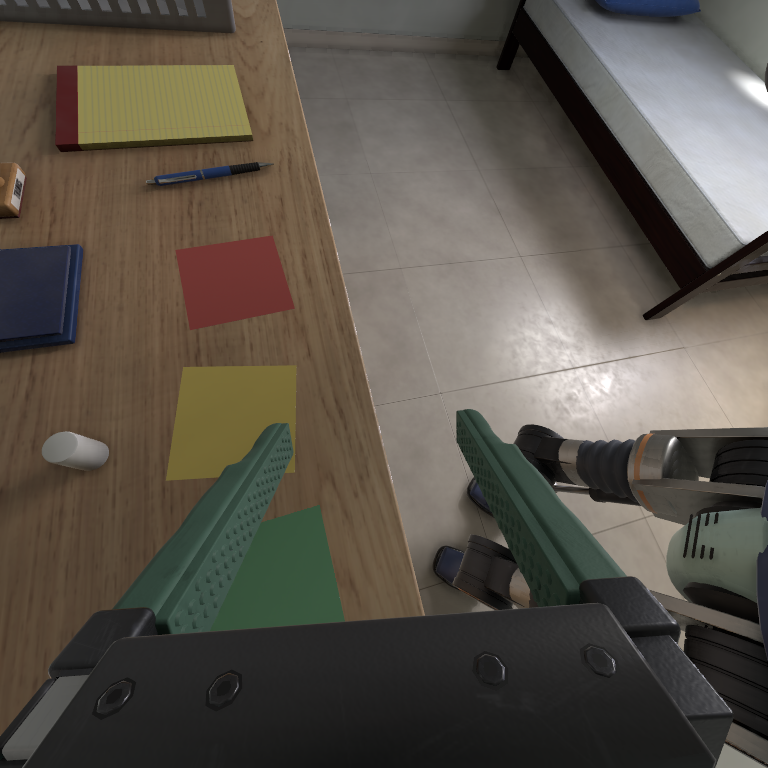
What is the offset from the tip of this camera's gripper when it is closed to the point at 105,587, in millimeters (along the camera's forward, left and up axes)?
(72, 192, -120)

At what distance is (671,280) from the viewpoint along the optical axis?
170.4cm

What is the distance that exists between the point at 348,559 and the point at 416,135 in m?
2.204

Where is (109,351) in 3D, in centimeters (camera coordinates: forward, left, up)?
(30.3, 24.6, 2.9)

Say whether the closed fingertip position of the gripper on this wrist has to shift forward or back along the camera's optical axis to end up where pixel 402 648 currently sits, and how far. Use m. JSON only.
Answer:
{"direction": "back", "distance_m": 0.116}

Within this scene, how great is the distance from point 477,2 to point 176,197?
278.3cm

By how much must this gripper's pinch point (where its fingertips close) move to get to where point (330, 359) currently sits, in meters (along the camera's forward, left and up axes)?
(0.163, 0.047, 0.048)

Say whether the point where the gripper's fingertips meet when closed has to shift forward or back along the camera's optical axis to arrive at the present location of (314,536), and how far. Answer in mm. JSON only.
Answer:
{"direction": "forward", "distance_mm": 103}

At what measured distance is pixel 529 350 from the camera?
4.654ft

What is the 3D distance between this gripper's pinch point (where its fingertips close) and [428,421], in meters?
1.088

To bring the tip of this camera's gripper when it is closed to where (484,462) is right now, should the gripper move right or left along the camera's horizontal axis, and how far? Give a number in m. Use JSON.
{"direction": "right", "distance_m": 0.041}

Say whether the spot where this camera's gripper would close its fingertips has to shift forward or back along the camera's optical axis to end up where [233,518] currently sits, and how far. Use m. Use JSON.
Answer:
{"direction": "back", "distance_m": 0.066}

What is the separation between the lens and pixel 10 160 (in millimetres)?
366

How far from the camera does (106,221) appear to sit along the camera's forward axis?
1.161 ft

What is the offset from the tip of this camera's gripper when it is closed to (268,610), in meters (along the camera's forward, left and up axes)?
(0.080, 0.079, -0.142)

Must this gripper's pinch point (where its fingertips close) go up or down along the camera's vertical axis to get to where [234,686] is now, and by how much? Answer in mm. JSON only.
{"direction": "down", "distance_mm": 18}

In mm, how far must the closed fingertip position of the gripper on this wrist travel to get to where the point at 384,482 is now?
141

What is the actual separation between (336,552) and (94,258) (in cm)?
36.6

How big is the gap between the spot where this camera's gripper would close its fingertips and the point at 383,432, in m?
1.040

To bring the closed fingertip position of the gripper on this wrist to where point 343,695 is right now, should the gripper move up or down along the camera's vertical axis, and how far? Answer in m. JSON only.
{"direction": "down", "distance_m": 0.018}
